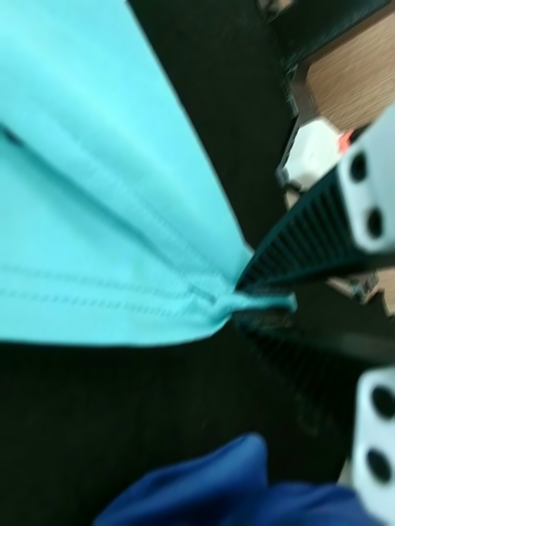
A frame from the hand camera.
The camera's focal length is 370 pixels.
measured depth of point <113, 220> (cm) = 13.3
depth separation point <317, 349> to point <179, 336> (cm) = 4.1
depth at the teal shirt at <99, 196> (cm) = 13.0
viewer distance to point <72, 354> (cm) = 12.7
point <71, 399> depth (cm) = 12.4
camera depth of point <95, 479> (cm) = 12.6
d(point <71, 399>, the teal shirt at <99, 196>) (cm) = 6.9
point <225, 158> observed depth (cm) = 22.3
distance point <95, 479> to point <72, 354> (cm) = 4.3
